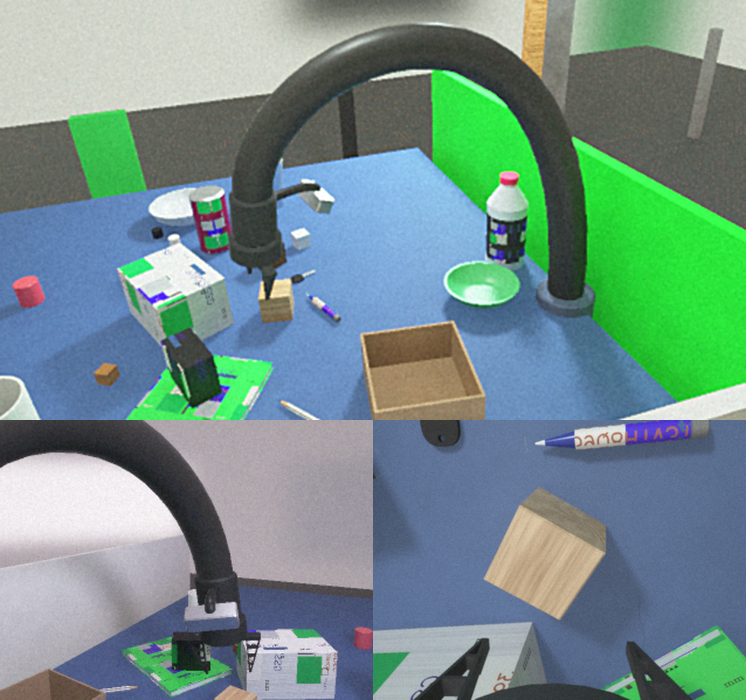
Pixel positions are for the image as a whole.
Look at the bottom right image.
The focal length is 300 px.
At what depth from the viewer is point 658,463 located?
0.570 feet

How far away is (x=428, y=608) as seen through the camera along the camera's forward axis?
0.242 m

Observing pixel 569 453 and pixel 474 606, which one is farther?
pixel 474 606

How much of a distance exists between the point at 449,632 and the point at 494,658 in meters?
0.058

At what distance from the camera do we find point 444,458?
0.190 m

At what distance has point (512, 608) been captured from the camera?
230 millimetres

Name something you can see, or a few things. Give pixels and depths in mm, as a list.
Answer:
- pen (630, 434): 160 mm
- block (547, 553): 153 mm

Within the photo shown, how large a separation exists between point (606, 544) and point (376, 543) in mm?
169

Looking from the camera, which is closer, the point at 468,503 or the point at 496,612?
the point at 468,503

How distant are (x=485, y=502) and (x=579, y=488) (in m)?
0.063

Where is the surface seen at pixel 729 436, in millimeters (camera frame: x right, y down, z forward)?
(92, -67, 163)

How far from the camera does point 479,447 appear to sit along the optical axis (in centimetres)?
18.4

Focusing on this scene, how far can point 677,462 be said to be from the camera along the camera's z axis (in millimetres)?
172

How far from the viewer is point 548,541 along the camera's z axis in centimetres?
15.1

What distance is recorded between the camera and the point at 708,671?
0.707 ft

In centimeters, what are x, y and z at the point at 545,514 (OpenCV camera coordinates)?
(-0.7, -2.3, 15.3)

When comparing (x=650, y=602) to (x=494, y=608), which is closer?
(x=650, y=602)

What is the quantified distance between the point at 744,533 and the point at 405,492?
21.9 centimetres
